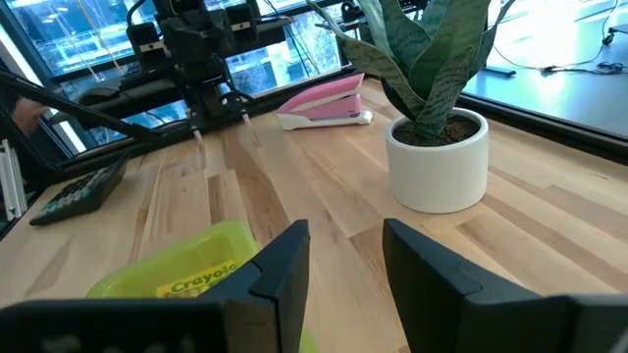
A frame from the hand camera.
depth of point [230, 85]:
0.703 meters
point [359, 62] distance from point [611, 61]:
3.382 meters
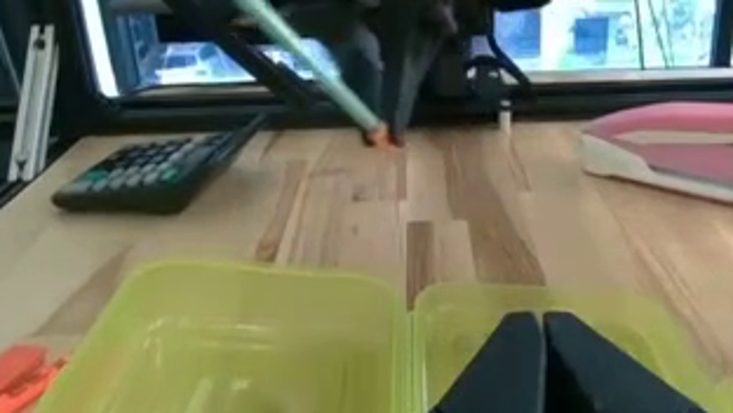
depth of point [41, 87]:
0.721 meters
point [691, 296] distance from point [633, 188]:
0.162 meters
